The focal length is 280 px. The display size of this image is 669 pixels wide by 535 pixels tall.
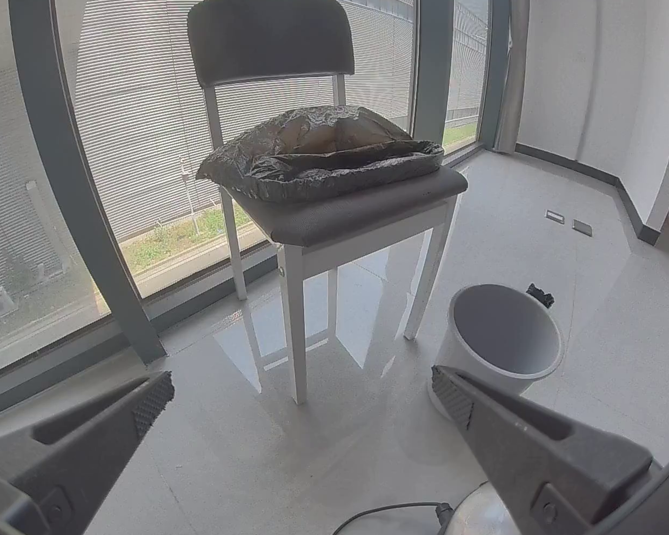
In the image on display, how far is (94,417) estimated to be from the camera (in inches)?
1.98

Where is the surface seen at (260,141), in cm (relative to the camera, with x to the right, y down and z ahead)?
(-11.3, -19.7, 39.9)

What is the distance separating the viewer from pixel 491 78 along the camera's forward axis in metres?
1.939

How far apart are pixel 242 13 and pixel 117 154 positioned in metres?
0.404

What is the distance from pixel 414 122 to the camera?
130.5 cm

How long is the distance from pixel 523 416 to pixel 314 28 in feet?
2.330

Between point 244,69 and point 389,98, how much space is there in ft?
2.861

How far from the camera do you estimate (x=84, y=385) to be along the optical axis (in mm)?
511

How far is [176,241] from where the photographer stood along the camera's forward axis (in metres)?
0.686

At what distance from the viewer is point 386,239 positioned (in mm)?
452

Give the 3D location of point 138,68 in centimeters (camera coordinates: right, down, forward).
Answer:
(-40.3, -41.6, 40.7)

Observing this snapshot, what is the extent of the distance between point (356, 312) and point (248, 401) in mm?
378

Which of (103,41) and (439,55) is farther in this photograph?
(439,55)

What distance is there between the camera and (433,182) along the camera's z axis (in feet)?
1.414

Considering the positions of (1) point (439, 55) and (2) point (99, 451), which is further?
(1) point (439, 55)

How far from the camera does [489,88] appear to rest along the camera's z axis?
199.9cm

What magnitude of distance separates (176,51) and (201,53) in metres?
0.120

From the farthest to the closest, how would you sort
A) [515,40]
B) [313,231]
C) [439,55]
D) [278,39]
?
[515,40]
[439,55]
[278,39]
[313,231]

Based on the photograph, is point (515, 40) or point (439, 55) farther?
point (515, 40)

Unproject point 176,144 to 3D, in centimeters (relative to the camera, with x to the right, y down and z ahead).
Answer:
(-37.3, -29.2, 55.7)

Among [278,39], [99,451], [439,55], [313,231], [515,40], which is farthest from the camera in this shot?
[515,40]

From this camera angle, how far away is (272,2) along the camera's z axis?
15.92 inches

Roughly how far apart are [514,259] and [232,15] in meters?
1.179
